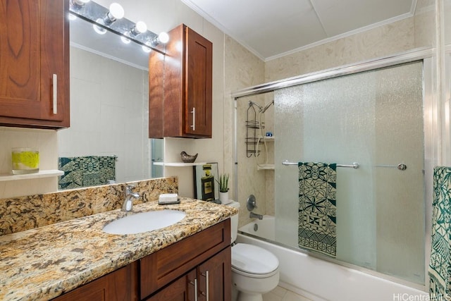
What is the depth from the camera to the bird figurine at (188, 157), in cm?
154.5
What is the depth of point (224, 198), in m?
1.805
